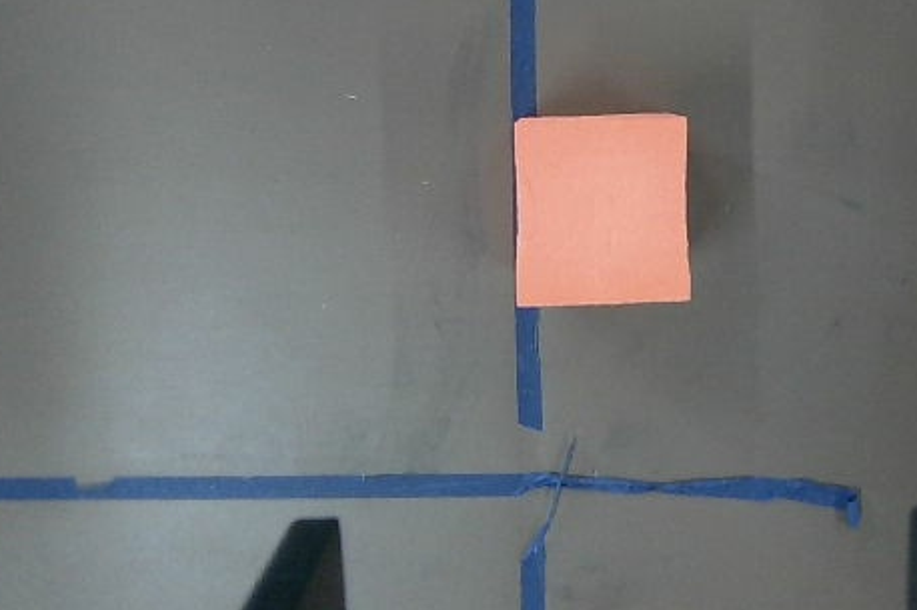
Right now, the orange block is 16.4 centimetres from the gripper tips.
